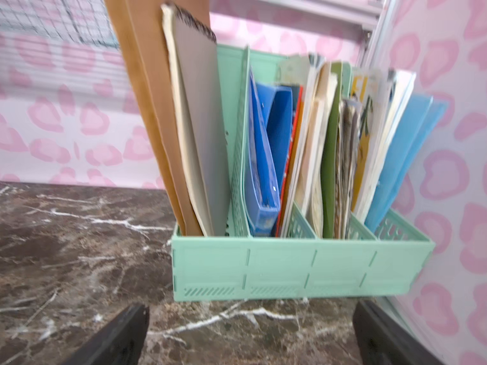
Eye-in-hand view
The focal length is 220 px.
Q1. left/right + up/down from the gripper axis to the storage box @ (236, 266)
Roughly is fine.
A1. left: 1cm, down: 9cm

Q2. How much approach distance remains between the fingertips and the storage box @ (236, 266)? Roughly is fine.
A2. approximately 12cm

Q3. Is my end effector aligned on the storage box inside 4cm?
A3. no

